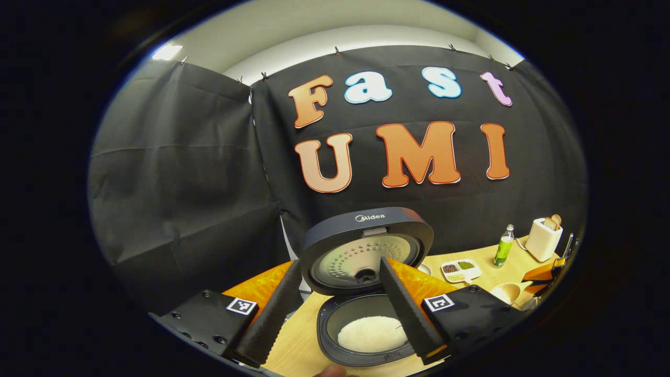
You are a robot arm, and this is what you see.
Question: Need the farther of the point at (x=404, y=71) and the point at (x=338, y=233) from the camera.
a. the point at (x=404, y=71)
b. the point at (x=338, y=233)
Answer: a. the point at (x=404, y=71)

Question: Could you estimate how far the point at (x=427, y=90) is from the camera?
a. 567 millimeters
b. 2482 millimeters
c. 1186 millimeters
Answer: a. 567 millimeters

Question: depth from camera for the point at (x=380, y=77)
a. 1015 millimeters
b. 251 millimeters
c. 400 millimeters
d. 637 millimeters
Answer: d. 637 millimeters

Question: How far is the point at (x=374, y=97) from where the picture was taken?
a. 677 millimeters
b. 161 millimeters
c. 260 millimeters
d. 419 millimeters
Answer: a. 677 millimeters

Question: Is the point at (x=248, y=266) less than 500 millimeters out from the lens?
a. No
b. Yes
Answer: a. No

